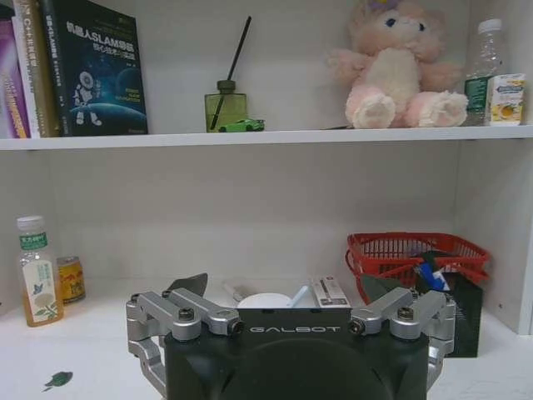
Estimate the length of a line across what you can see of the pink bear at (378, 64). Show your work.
Actual size: about 22.1 cm
Edge pixels: (331, 65), (450, 63)
Size in pixels = sqrt((450 - 331)^2 + (65 - 63)^2) = 119 px
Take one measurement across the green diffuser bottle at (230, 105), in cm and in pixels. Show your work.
Actual size: about 9.0 cm
Edge pixels: (205, 107), (246, 104)
Size in pixels = sqrt((246 - 205)^2 + (107 - 104)^2) = 41 px
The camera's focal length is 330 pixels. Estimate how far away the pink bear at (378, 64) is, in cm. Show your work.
Depth = focal length * actual size / size in pixels = 330 * 22.1 / 119 = 61.3 cm
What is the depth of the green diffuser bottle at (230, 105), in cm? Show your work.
Depth = focal length * actual size / size in pixels = 330 * 9.0 / 41 = 72.4 cm
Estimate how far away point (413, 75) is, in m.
0.60
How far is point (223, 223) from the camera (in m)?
0.79
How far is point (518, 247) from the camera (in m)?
0.55
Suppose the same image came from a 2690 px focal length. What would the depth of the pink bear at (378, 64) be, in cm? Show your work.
Depth = focal length * actual size / size in pixels = 2690 * 22.1 / 119 = 499.6 cm
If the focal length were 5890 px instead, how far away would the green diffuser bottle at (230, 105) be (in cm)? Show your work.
Depth = focal length * actual size / size in pixels = 5890 * 9.0 / 41 = 1292.9 cm
